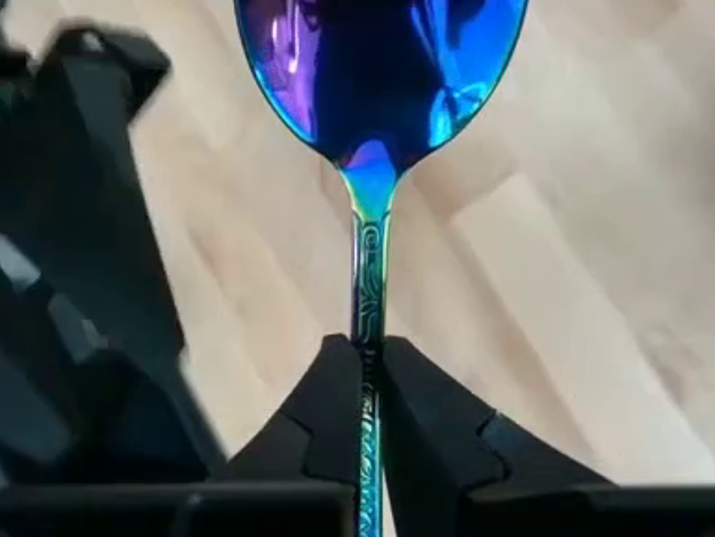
Input: Okay, how far behind the bowl at (x=379, y=12) does the spot at (x=205, y=372) sit?
A. 194 millimetres
B. 288 millimetres
Output: B
Input: Which object lies further away from the lens, the spot at (x=218, y=253) or the spot at (x=688, y=71)?
A. the spot at (x=218, y=253)
B. the spot at (x=688, y=71)
Output: A
Input: Is the camera closer to the spot at (x=273, y=205) than to the spot at (x=62, y=214)?
A. Yes
B. No
Output: B
